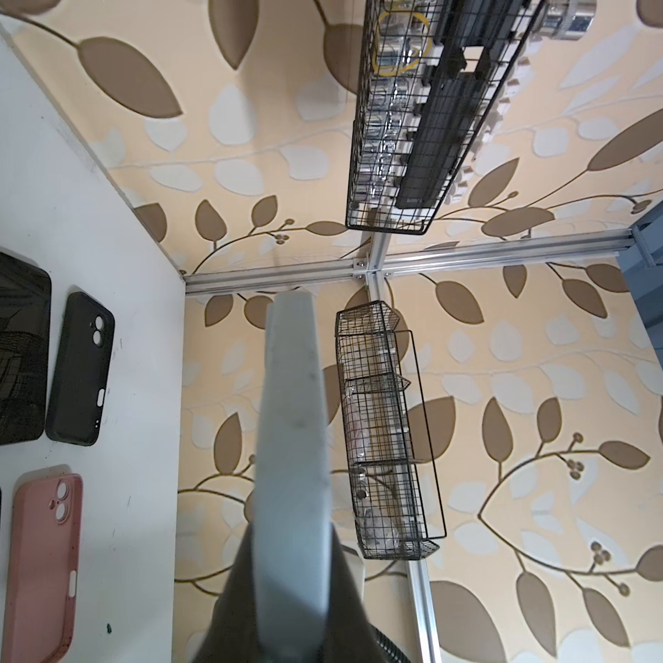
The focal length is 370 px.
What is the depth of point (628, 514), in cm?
63.6
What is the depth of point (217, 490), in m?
0.71
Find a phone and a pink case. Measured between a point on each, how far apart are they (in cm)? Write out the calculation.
Phone: pixel (13, 286), depth: about 31.9 cm
Pink case: pixel (43, 558), depth: about 33.1 cm
Difference across the image: about 22.7 cm
Depth difference = 33.1 - 31.9 = 1.2 cm
Distance = sqrt(difference across the image^2 + depth difference^2) = sqrt(22.7^2 + 1.2^2) = 22.7 cm
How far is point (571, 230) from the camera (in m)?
0.77
